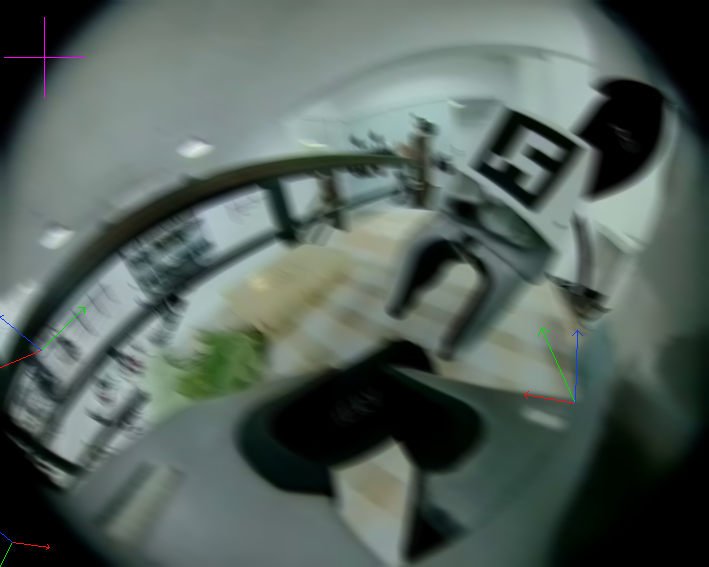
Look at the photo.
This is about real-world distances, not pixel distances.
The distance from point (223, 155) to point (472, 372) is 5.710 meters.
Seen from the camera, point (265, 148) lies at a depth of 2.537 meters.
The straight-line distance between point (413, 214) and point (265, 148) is 3.704 meters.
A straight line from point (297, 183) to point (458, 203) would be 2.445 meters long.
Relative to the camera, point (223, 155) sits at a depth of 2.960 meters.
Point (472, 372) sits 0.149 meters from the camera.
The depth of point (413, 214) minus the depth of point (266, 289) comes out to 0.404 meters.
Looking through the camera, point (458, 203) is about 0.100 meters away.
